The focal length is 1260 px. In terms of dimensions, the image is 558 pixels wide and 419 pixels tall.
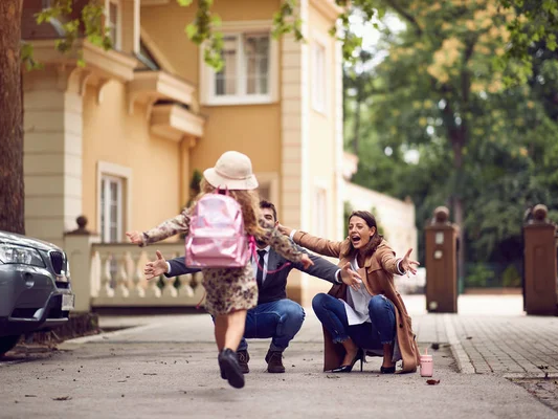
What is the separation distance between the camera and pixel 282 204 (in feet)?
84.1

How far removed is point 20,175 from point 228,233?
6065 mm

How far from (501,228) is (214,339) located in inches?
1327

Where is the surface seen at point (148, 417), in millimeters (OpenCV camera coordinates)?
(-762, 1210, 7359)

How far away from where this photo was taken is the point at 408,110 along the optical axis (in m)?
47.4

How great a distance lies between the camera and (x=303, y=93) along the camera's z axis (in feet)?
84.5

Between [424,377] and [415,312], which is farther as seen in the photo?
[415,312]

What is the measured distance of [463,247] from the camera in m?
51.6

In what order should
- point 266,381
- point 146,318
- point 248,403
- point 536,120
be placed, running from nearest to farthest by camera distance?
point 248,403, point 266,381, point 146,318, point 536,120

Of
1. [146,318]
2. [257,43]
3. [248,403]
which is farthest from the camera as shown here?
[257,43]

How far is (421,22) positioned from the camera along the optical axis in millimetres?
42339

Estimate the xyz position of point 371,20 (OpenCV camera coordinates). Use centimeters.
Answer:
(147, -301, 2012)

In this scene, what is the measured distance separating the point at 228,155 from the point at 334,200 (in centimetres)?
2001

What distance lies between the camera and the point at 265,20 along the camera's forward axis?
84.8 feet

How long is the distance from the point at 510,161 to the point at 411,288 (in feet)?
26.4

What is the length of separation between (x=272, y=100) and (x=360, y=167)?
38.6 metres

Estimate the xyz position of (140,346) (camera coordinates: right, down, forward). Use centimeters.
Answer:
(-154, 152, 1408)

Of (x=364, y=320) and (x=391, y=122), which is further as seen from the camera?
(x=391, y=122)

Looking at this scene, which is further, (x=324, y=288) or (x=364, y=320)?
(x=324, y=288)

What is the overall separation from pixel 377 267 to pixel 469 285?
1563 inches

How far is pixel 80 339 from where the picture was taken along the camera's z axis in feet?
49.1

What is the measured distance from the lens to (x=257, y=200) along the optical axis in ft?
28.4

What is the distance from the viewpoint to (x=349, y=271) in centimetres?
928
